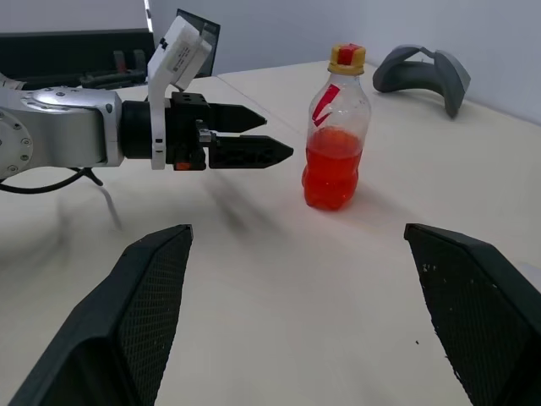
Estimate the distance from the camera to the surface at (130,384). Report lengths in centimeters. Number only.
6.2
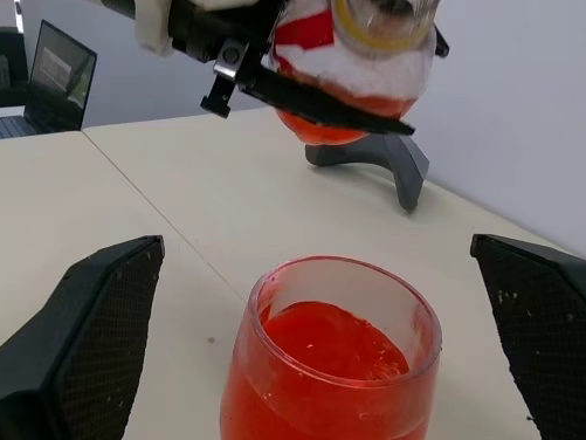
Estimate the distance from the camera to the surface at (362,7). Report lengths in centimeters. Number only.
14.1
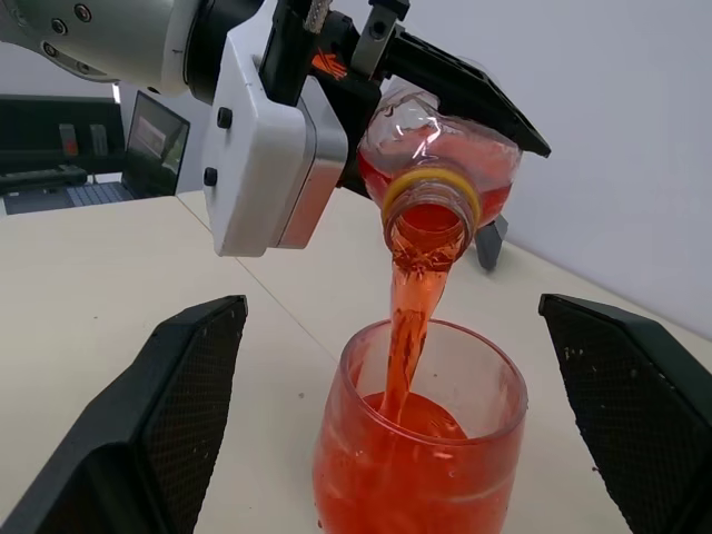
Estimate the distance from the camera to the surface at (236,38). Report lengths in centimeters. Number only.
12.2
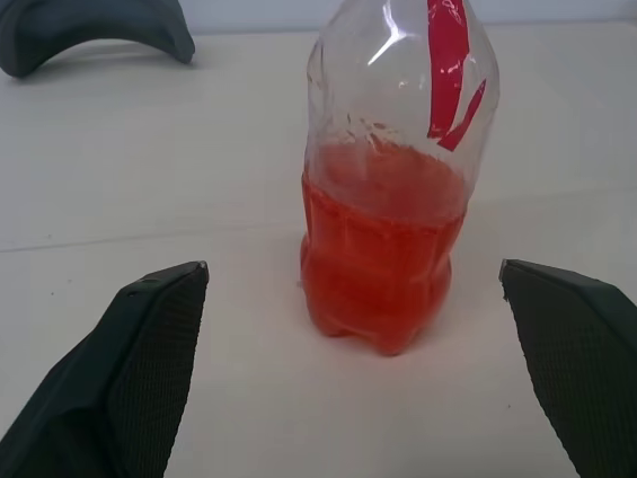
Estimate the distance from the camera to the surface at (149,328). Report lengths in centimeters. Number only.
7.0
